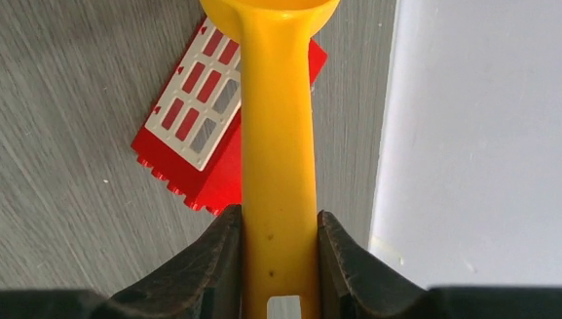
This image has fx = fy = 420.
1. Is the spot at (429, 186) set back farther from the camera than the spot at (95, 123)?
Yes
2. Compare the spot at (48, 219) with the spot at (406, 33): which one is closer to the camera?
spot at (48, 219)
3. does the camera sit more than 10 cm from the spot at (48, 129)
Yes
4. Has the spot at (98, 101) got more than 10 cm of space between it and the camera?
Yes
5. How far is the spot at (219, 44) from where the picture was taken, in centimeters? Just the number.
21.7
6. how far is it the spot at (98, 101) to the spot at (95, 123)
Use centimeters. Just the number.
1.1
